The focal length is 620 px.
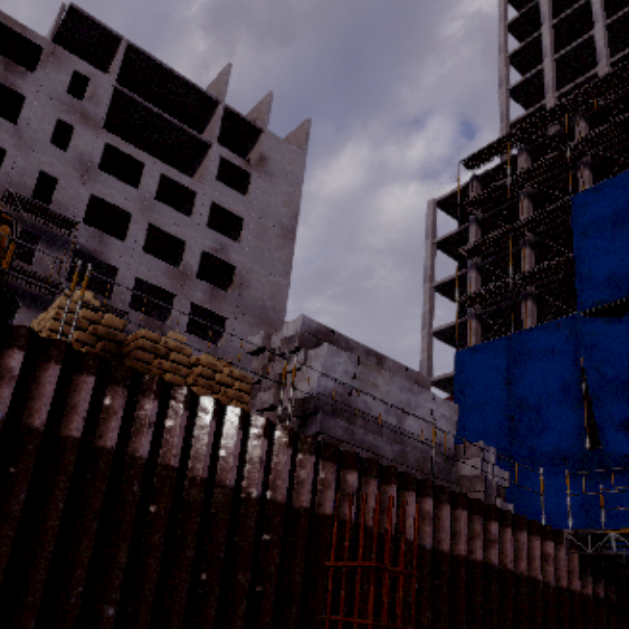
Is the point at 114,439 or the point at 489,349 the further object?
the point at 489,349

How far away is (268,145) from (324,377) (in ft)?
129

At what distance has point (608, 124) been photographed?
41493 mm

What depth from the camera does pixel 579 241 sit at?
39237 millimetres

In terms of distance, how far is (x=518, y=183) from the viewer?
46.4 m

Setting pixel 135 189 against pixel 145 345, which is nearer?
pixel 145 345

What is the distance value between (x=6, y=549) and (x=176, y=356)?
4312mm

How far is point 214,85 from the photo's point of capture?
4959 centimetres

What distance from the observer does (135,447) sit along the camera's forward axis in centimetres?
815

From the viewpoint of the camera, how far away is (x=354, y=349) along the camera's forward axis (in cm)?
1371

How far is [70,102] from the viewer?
37.6 meters

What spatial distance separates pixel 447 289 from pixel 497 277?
370cm

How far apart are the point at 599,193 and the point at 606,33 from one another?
20.6 m

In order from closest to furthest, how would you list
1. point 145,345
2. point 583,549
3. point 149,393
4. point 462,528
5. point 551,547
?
point 149,393 → point 145,345 → point 462,528 → point 551,547 → point 583,549

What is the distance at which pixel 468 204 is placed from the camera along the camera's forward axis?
48537 millimetres

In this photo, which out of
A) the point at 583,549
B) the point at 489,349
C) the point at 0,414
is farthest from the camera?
the point at 489,349

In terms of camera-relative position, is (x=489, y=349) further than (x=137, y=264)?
Yes

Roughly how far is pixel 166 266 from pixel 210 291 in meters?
3.45

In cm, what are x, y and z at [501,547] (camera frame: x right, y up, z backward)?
(376, -486, -1298)

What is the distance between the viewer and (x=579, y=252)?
128 ft

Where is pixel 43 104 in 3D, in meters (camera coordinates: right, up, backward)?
(-16.34, 12.41, -36.28)

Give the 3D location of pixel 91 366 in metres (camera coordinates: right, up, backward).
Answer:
(-3.07, -0.71, -8.02)

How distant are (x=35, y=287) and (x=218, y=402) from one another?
87.4 feet
